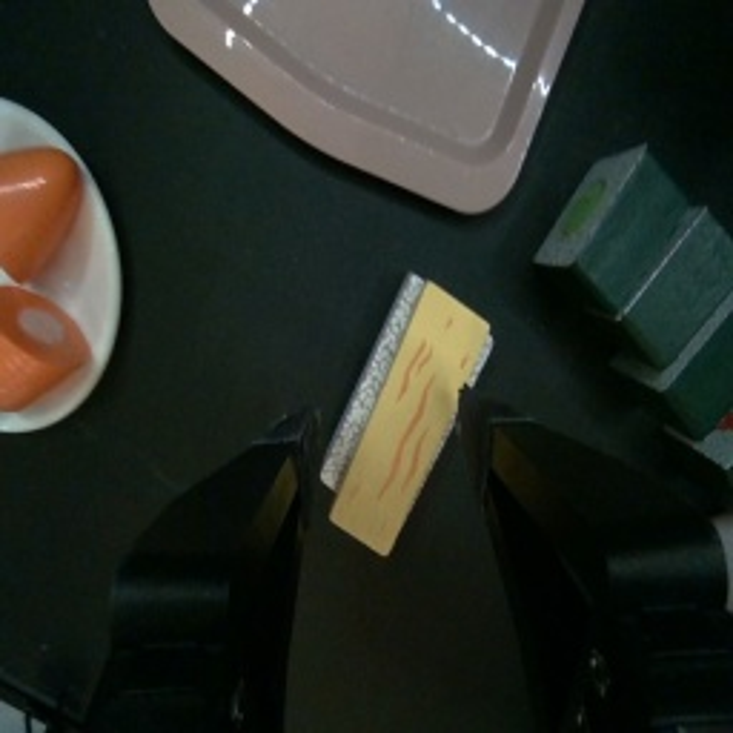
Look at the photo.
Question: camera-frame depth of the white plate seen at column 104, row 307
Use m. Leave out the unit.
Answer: 0.166

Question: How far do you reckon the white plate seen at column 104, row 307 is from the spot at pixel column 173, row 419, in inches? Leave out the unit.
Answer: 1.6

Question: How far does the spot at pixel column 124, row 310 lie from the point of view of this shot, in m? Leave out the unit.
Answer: 0.178

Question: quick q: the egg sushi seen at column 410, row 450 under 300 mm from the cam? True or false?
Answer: True

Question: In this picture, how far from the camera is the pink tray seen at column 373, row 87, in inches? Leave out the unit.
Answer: 6.4

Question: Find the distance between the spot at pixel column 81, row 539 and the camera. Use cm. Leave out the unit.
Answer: 19.2

